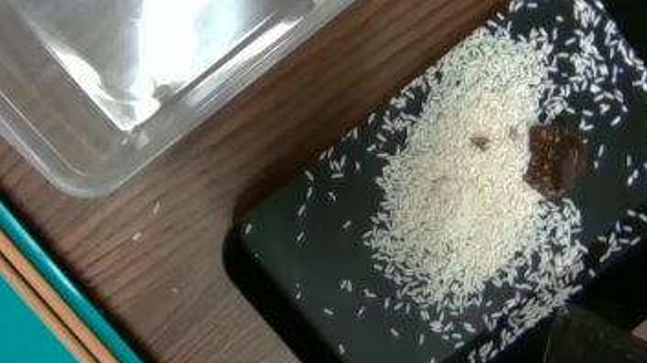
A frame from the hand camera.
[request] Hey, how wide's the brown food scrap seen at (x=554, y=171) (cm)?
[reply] 3.2 cm
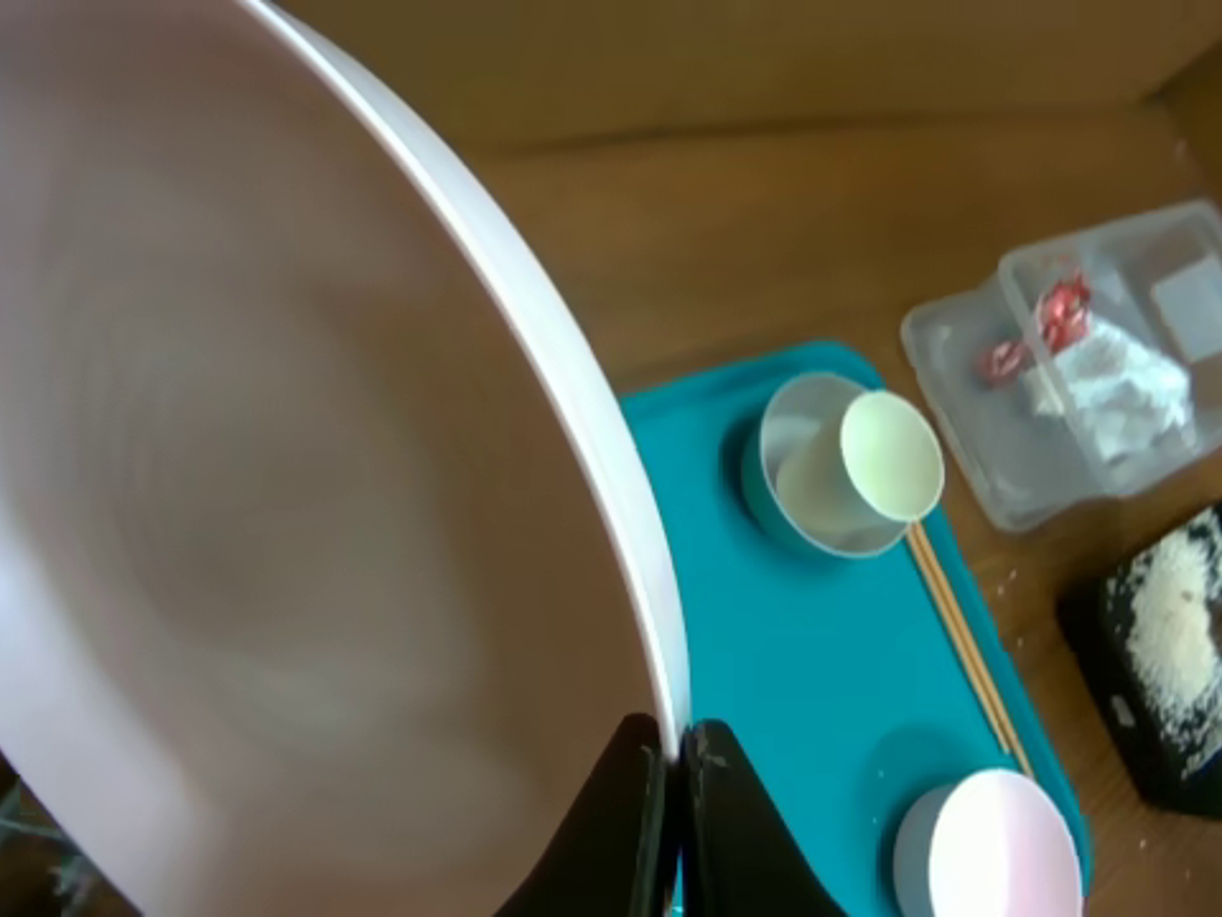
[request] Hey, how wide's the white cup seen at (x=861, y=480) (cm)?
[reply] 9.6 cm
